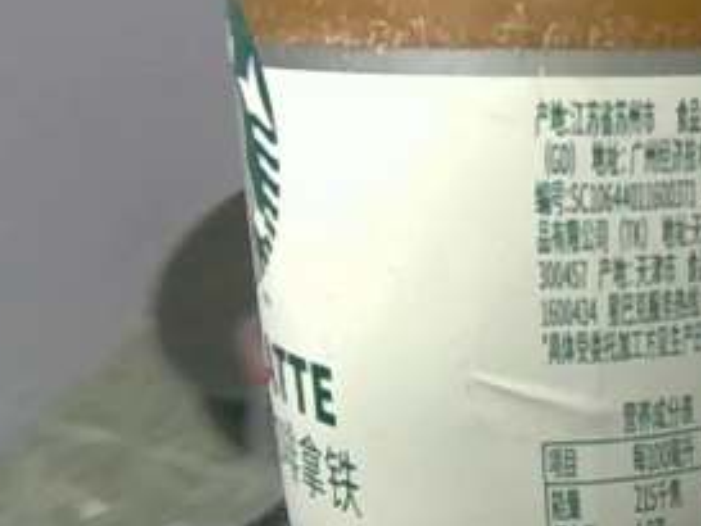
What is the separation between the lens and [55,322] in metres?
0.762

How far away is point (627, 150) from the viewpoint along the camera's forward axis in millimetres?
73

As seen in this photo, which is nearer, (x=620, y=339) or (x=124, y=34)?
(x=620, y=339)

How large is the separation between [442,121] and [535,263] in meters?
0.011

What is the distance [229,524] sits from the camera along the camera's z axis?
0.649m

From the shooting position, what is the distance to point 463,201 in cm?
7.7

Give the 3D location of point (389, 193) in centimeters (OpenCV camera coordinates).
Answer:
(0.3, -0.5, 7.9)

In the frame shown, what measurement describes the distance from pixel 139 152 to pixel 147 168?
12 mm

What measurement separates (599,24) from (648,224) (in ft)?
0.045

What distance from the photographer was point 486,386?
0.261 ft

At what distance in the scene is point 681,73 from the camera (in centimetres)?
7.2

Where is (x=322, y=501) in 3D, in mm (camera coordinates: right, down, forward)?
(-2, 19, 92)

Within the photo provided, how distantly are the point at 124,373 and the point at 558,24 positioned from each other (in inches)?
28.20

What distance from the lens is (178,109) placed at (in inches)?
31.17

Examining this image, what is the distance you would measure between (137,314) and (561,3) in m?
0.751

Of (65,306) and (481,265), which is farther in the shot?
(65,306)

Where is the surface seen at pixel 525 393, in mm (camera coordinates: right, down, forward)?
(12, 9, 79)

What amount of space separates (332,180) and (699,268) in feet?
0.088

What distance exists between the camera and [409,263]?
0.080 m

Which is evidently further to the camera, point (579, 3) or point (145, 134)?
point (145, 134)

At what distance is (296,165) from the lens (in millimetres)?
85
